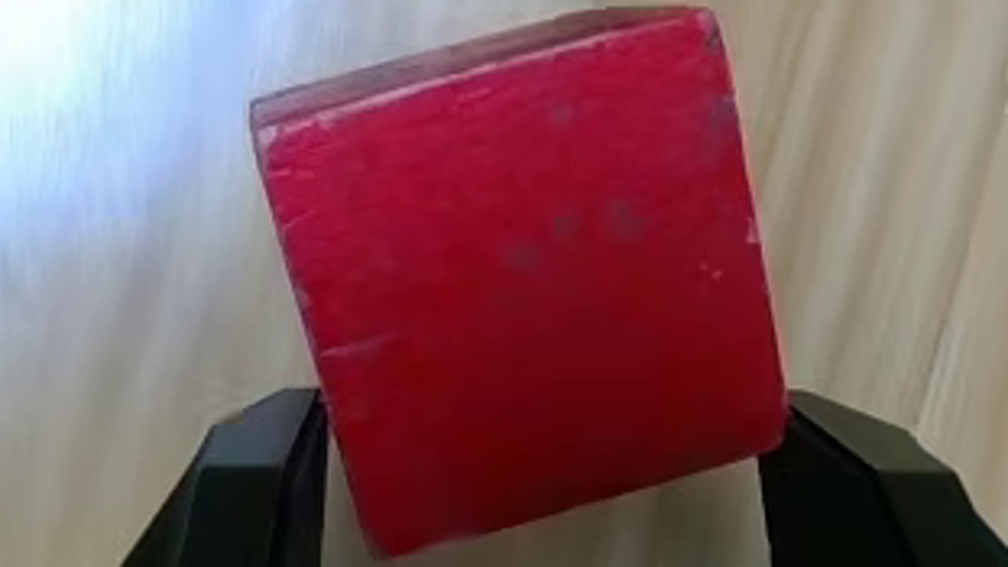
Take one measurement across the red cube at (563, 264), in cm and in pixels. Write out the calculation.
Real size ~ 4.0 cm
Endpoints: (306, 333), (757, 213)
Apparent size = sqrt((757 - 306)**2 + (333 - 213)**2) = 467 px
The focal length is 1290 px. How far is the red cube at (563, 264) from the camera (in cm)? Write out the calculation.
Distance = focal length * real size / apparent size = 1290 * 4.0 / 467 = 11.0 cm
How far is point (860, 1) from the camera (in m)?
0.165
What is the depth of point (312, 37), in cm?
15.7
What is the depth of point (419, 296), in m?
0.110
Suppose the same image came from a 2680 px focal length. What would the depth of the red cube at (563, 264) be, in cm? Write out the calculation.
Distance = focal length * real size / apparent size = 2680 * 4.0 / 467 = 23.0 cm
